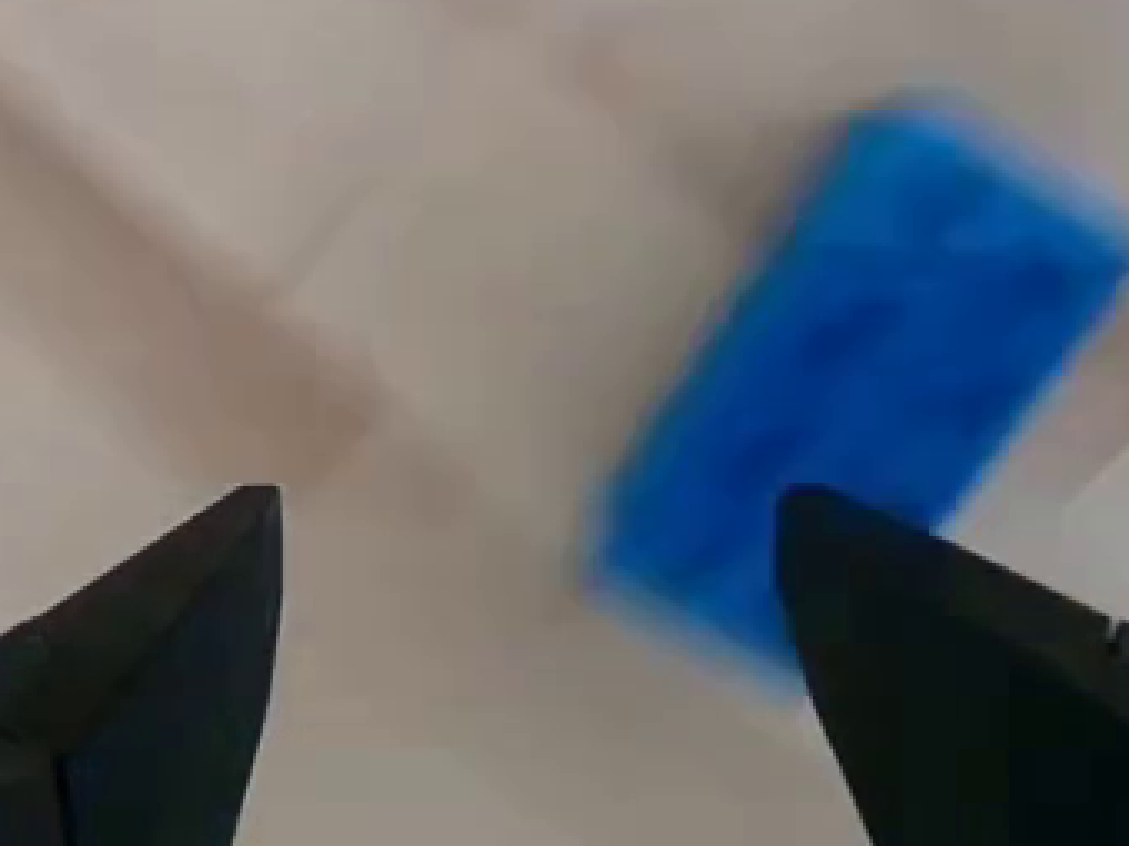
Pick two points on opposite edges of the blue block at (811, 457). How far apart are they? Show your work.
Actual span ≈ 6.5 cm
Opposite edges: (691, 632), (1019, 155)
Span in pixels = sqrt((1019 - 691)^2 + (632 - 155)^2) = 579 px
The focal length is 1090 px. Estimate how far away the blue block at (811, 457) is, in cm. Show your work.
Depth = focal length * actual span / span in pixels = 1090 * 6.5 / 579 = 12.2 cm
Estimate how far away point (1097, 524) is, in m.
0.136
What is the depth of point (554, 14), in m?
0.129
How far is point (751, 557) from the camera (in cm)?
12.4
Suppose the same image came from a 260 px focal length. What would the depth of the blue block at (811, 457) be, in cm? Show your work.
Depth = focal length * actual span / span in pixels = 260 * 6.5 / 579 = 2.9 cm
